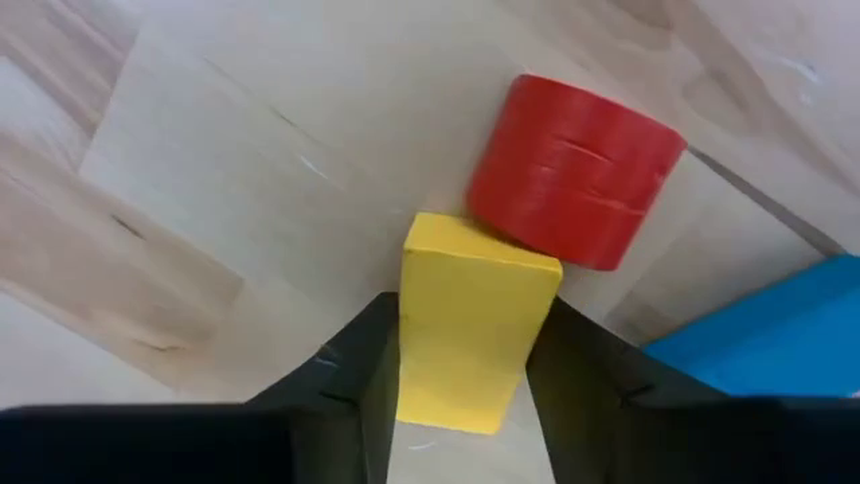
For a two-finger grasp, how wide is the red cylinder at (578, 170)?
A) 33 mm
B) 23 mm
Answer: A
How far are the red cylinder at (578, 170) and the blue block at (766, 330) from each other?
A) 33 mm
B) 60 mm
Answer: B
